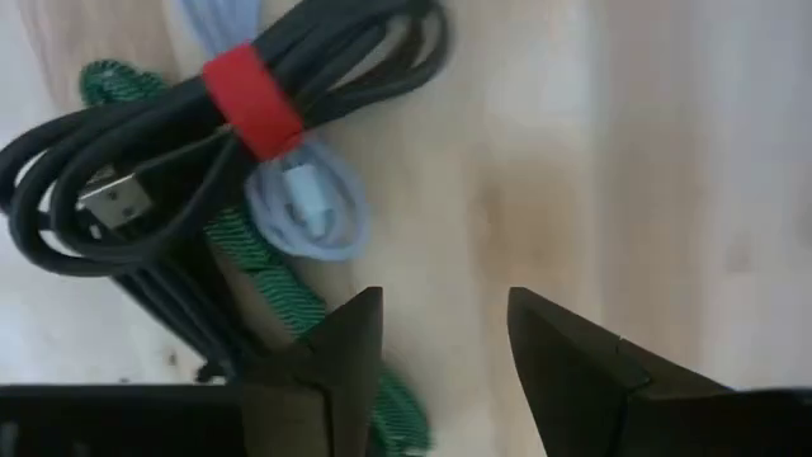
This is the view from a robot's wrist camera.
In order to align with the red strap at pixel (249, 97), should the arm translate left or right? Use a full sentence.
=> To bring the tool in line with the red strap at pixel (249, 97), nudge it left.
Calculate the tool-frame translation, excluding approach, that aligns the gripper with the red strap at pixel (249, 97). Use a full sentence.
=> Aligning the claw with the red strap at pixel (249, 97) in gripper coordinates takes 1.9 inches left and 2.0 inches up.
